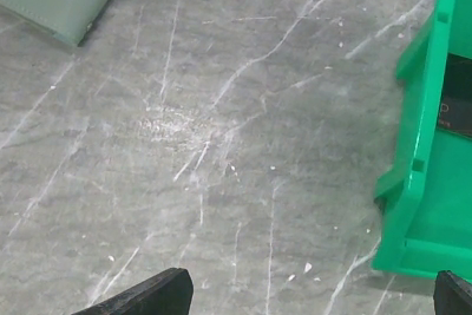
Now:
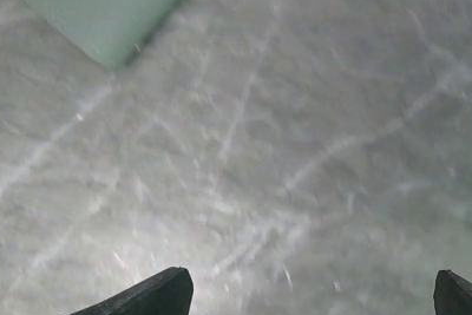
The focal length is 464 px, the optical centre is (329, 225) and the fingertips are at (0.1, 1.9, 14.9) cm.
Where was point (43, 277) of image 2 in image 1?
[37, 216]
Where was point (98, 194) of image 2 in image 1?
[74, 139]
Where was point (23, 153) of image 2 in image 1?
[12, 122]
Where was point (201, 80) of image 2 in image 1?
[137, 45]
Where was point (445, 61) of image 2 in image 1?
[297, 0]
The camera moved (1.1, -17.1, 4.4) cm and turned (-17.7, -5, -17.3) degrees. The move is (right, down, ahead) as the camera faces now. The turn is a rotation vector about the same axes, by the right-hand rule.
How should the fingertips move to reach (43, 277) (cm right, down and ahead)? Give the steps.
In image 1: (37, 216)
Lens distortion: small
Corrected for the turn = (37, 216) rotated by (17.7, 5, 17.3) degrees = (107, -13)
Disparity in y = -13 - 277 = -290 px
Pixels from centre = -13 - 225 = -238 px
Depth = (focal length * move down - pixels from centre * move ahead) / disparity = (464 * (-17.1) - (-238) * 4.4) / (-290) = (-7934.4 - (-1047.2)) / (-290) = -6887.2 / (-290) = 23.7 cm
Right of the camera: about -14.8 cm
Down from the camera: about 2.7 cm
Offset = (right, down, depth) - fingertips = (-14.8, 2.7, 23.7) - (0.1, 1.9, 14.9) = (-14.9, 0.8, 8.8) cm
Between the fingers? no
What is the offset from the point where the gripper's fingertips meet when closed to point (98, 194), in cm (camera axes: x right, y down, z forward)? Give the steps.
In image 1: (74, 139)
Lens distortion: small
Corrected for the turn = (74, 139) rotated by (17.7, 5, 17.3) degrees = (156, -91)
Disparity in y = -91 - 194 = -285 px
Pixels from centre = -91 - 225 = -316 px
Depth = (focal length * move down - pixels from centre * move ahead) / disparity = (464 * (-17.1) - (-316) * 4.4) / (-285) = (-7934.4 - (-1390.4)) / (-285) = -6544 / (-285) = 23.0 cm
Right of the camera = (x - centre x) * depth / focal length = (98 - 329) * 23.0 / 464 = -11.5 cm
Down from the camera = (y - centre y) * depth / focal length = (194 - 225) * 23.0 / 464 = -1.5 cm
Offset = (right, down, depth) - fingertips = (-11.5, -1.5, 23.0) - (0.1, 1.9, 14.9) = (-11.6, -3.4, 8.1) cm
Between the fingers? no
